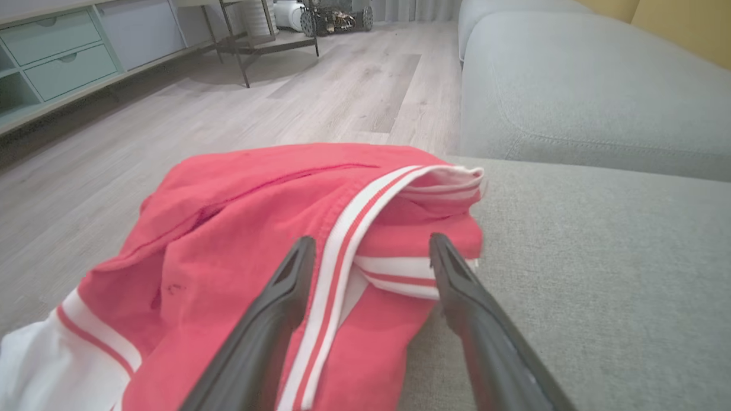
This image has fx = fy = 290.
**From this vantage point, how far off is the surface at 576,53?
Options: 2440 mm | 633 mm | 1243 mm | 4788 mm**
633 mm

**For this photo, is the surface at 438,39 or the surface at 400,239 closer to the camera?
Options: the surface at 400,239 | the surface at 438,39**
the surface at 400,239

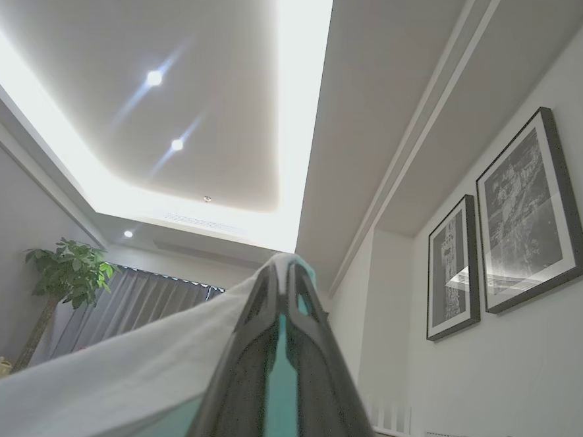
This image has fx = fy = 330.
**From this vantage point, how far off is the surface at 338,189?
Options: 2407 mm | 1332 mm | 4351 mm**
2407 mm

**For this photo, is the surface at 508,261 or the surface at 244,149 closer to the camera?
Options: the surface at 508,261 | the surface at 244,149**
the surface at 508,261

